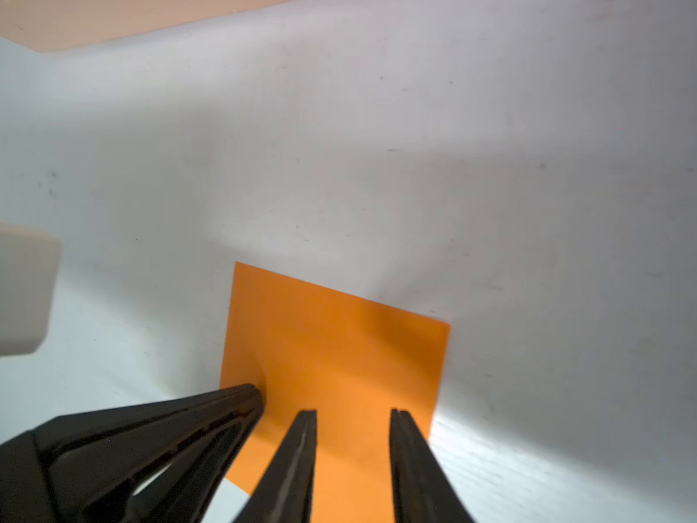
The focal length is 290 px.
Okay, point 322,182 versus point 65,142: which one's closer to the camera?
point 322,182
Depth check: which is nearer the camera, point 69,128 or point 696,201?
point 696,201
What's the z-distance of point 477,271 from the camera? [centimeters] Round it.
11
What depth would a depth sensor at the camera report for point 524,469? [centimeters] Round it.
11
